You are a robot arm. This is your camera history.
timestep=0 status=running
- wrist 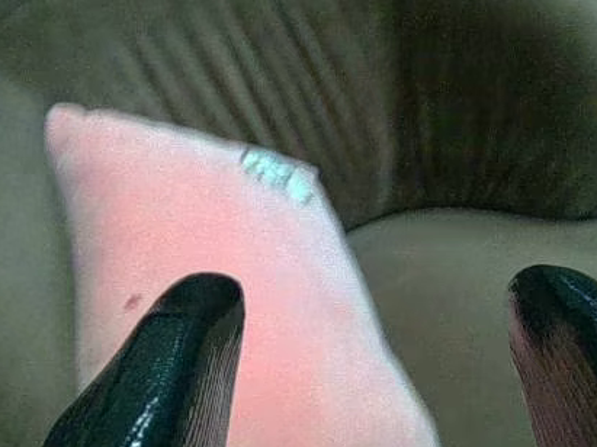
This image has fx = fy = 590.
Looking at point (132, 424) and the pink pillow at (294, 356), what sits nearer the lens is point (132, 424).
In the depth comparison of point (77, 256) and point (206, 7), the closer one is point (77, 256).
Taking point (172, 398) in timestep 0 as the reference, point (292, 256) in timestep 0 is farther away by 16.2 inches.
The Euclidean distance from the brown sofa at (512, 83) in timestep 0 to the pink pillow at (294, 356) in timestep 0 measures 17.8 inches.
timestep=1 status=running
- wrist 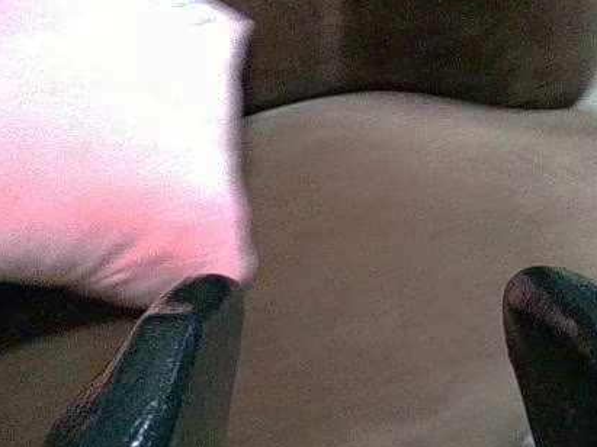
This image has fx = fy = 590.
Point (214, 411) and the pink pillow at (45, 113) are 16.0 inches apart.
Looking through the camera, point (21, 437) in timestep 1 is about 17.3 inches away.
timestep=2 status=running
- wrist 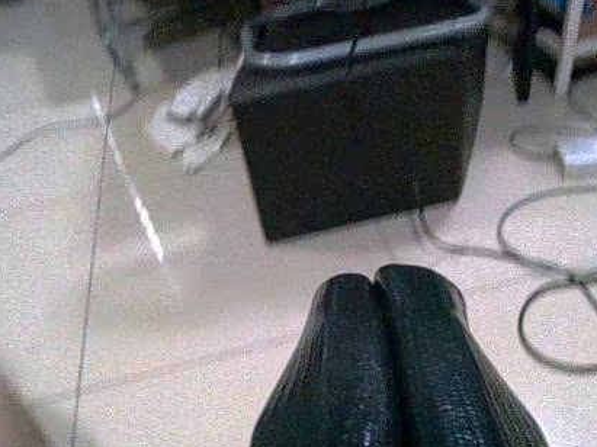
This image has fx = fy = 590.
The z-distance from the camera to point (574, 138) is 48.5 inches.
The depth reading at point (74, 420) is 35.4 inches.
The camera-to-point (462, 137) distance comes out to 41.1 inches.
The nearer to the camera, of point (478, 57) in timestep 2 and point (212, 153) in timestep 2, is point (478, 57) in timestep 2.
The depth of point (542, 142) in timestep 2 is 48.8 inches.
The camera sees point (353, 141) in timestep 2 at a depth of 39.5 inches.
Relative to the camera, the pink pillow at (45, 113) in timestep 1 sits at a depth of 17.2 inches.
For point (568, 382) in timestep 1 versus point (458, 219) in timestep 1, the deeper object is point (458, 219) in timestep 1.
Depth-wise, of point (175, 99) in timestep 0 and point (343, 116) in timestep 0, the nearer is point (175, 99) in timestep 0.
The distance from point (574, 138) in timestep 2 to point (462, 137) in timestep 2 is 13.7 inches.
